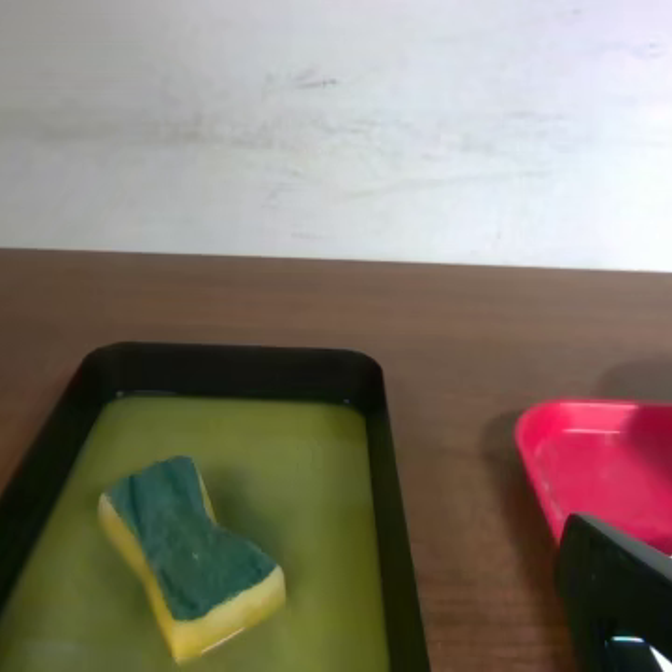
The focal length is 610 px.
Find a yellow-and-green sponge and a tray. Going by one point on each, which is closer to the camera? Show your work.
Yellow-and-green sponge: pixel (213, 581), depth: about 25.3 cm
Tray: pixel (620, 467), depth: about 34.9 cm
Compare the depths: 25.3 < 34.9
Closer: yellow-and-green sponge
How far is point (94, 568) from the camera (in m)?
0.288
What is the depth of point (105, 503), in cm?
29.2
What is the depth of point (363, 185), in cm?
57.6
